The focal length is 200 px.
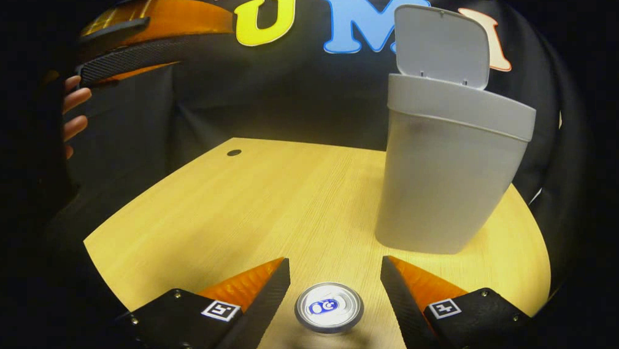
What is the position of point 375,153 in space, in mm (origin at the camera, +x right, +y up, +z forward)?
(209, 76, 598)

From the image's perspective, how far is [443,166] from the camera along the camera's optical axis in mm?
183

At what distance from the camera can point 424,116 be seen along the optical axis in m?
0.17

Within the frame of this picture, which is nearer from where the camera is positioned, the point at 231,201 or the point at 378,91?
the point at 231,201

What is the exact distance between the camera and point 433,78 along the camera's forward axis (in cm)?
26.8

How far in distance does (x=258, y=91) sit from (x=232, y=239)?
21.54 inches

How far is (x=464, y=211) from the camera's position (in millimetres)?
198

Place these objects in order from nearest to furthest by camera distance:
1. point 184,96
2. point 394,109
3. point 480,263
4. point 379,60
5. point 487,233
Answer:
point 394,109 < point 480,263 < point 487,233 < point 379,60 < point 184,96

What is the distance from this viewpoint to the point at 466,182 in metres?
0.18

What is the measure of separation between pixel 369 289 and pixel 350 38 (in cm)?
67.9

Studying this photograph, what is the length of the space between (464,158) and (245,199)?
1.376 ft

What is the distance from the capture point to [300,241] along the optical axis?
12.62 inches

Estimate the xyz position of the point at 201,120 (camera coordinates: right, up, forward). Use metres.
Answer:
(-0.460, 0.255, 0.700)

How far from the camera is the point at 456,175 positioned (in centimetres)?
18.0

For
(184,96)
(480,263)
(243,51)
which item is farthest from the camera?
(184,96)

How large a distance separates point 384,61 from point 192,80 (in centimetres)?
72.8

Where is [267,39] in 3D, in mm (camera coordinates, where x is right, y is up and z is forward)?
(-162, 512, 497)

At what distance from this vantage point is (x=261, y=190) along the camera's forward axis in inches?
17.75

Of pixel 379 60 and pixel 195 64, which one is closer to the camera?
pixel 379 60

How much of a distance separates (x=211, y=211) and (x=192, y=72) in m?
0.67

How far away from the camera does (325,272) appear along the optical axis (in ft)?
0.87

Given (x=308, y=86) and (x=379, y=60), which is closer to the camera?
(x=379, y=60)

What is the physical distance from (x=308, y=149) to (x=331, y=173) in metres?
0.17
